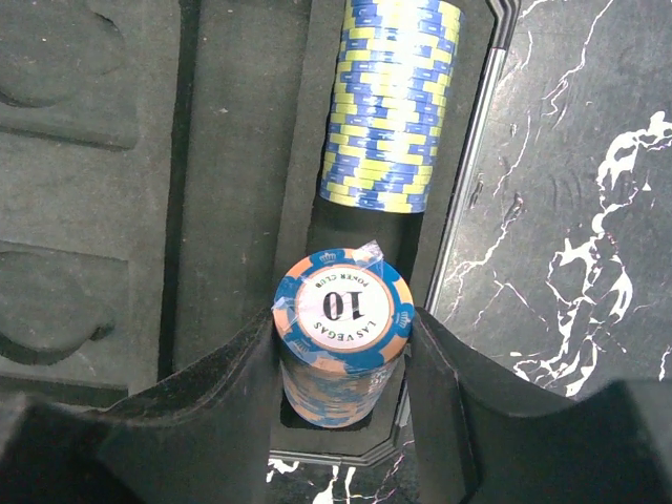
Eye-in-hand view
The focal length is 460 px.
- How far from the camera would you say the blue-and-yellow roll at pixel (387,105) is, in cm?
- Somewhere near 14.3 cm.
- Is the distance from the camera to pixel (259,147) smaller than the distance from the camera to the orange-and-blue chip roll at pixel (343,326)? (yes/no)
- No.
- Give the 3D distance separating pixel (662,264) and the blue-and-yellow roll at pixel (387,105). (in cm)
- They're about 19.1 cm apart.
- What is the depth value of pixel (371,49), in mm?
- Close to 141 mm.
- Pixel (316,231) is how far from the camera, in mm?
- Estimated at 191 mm.
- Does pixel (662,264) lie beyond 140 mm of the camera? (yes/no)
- Yes.
